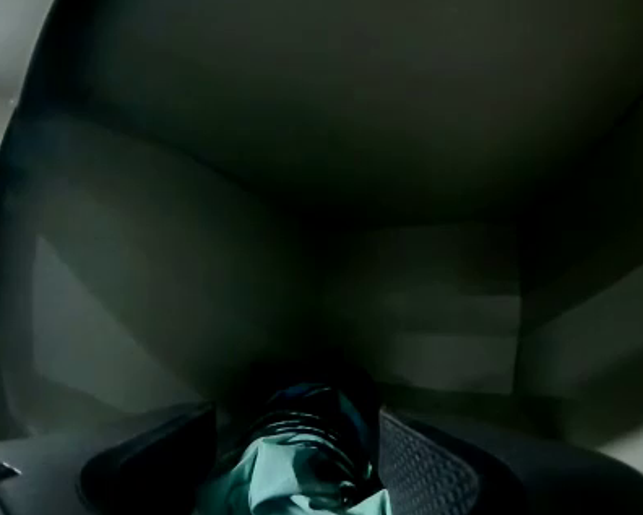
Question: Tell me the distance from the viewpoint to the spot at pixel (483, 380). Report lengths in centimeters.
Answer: roughly 28.5 centimeters

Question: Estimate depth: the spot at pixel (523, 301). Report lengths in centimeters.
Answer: roughly 28.0 centimeters

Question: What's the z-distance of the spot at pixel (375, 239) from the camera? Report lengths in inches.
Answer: roughly 14.8 inches

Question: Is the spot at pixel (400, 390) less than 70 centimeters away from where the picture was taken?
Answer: yep

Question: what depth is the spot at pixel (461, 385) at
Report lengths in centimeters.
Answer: roughly 29.5 centimeters

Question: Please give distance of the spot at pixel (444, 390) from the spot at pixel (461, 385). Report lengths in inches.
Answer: roughly 1.0 inches

